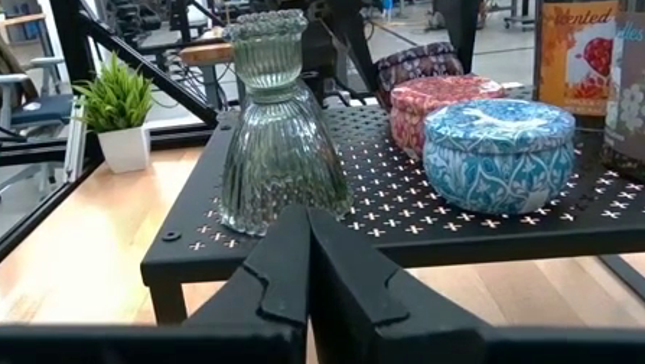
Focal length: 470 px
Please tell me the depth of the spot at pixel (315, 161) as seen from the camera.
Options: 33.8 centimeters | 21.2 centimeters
21.2 centimeters
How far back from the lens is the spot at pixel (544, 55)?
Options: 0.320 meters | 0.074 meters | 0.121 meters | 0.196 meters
0.320 meters
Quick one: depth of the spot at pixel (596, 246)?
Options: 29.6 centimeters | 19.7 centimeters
19.7 centimeters
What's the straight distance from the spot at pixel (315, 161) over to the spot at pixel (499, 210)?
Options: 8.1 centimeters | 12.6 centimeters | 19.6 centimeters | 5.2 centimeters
8.1 centimeters
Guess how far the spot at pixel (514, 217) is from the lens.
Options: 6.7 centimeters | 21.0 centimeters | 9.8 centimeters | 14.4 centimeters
21.0 centimeters
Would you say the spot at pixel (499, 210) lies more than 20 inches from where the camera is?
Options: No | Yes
No
